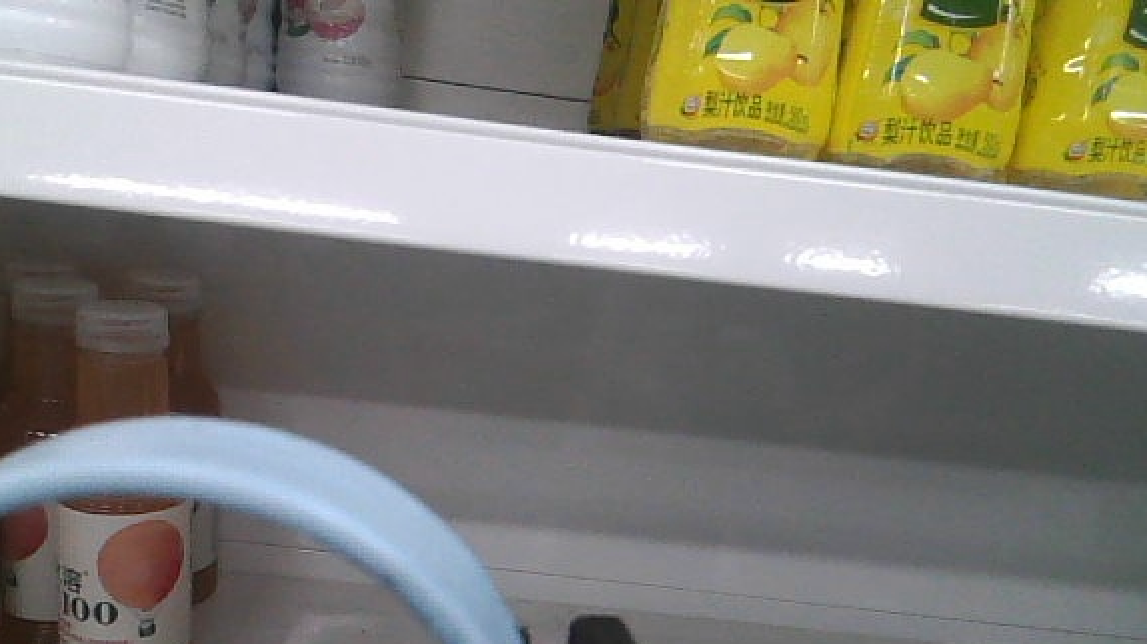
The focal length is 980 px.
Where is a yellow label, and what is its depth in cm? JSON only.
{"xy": [741, 79], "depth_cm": 31.8}
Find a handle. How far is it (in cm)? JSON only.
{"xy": [253, 469], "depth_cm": 9.4}
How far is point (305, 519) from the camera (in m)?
0.090
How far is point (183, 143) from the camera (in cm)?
23.7
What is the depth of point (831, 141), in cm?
33.3
